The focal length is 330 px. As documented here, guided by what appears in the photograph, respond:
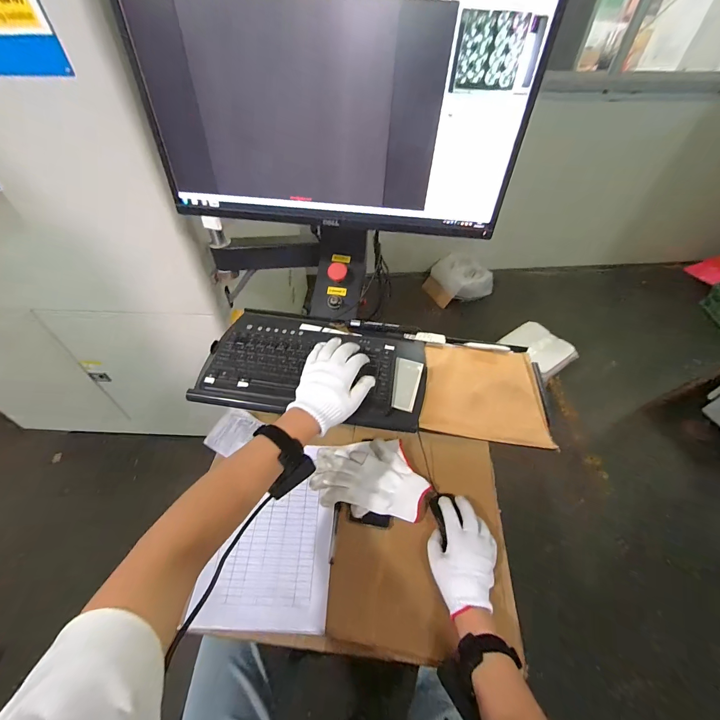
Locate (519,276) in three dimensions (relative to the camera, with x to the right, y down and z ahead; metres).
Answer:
(0.967, -0.507, 1.977)

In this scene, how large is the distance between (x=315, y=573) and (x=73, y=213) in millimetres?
1041

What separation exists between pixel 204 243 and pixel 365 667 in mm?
872

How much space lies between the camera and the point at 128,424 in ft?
4.129

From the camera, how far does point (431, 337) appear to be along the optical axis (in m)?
0.642

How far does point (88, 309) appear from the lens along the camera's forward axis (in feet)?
3.334

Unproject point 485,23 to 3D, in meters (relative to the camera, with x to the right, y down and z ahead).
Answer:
(0.148, -0.398, 0.386)

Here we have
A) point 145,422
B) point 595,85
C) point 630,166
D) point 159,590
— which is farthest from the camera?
point 630,166

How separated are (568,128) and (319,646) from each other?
2.545 meters

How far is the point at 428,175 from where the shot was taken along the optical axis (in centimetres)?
49.9

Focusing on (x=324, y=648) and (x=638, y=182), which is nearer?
(x=324, y=648)

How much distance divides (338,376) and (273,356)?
15.3 cm

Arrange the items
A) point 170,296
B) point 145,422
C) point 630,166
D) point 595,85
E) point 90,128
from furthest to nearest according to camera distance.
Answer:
point 630,166, point 595,85, point 145,422, point 170,296, point 90,128

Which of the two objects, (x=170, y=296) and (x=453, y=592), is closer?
(x=453, y=592)

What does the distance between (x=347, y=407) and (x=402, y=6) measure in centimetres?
49.5

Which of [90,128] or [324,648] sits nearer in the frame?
[324,648]

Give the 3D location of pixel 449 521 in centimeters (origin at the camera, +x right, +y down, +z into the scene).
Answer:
(14.8, 26.8, 54.0)

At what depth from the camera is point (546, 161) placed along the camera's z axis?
200.4cm

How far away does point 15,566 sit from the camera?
112.7cm

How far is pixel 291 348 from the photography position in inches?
23.22

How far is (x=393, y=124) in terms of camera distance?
0.462m

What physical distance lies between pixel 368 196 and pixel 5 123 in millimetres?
759

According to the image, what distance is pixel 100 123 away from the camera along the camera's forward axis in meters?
0.774
